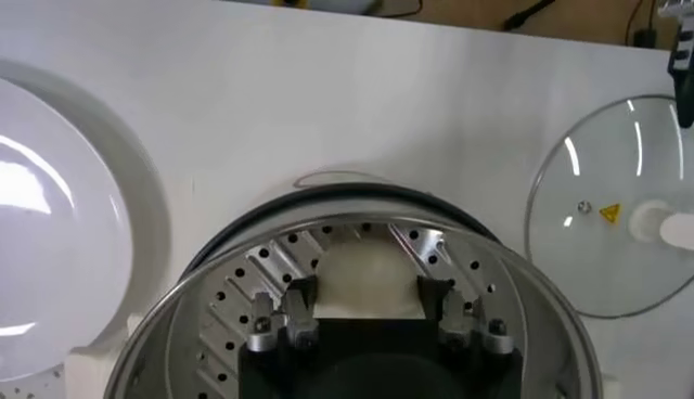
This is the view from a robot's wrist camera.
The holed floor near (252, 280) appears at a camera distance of 254 mm.
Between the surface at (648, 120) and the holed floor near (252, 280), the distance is 496 mm.
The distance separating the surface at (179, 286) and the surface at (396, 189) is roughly 137 mm.
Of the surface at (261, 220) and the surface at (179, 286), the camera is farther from the surface at (261, 220).
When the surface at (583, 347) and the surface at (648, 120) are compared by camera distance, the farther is the surface at (648, 120).
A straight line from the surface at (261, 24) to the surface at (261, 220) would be 242 mm long.
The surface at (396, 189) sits 232 mm from the camera.
